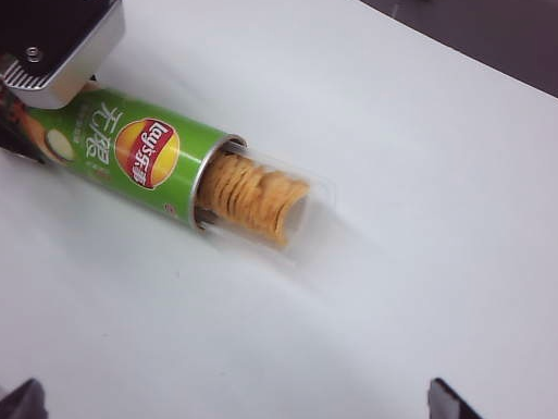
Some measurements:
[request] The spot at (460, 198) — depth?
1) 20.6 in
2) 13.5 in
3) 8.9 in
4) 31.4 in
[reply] 2
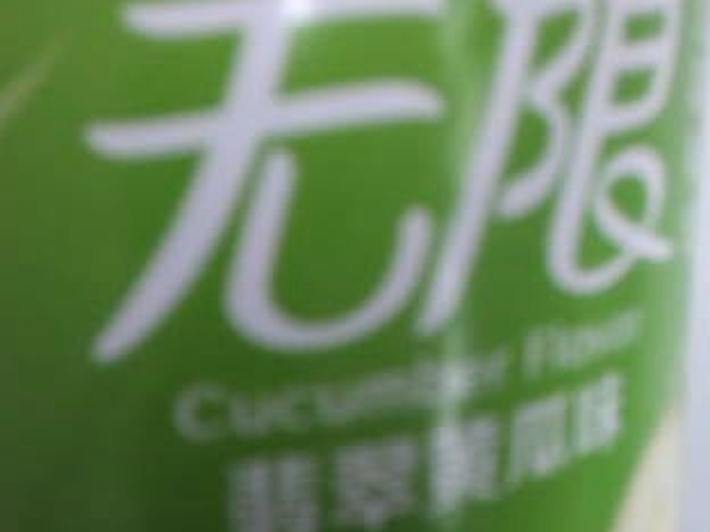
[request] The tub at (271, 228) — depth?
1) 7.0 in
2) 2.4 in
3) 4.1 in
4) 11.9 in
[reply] 2
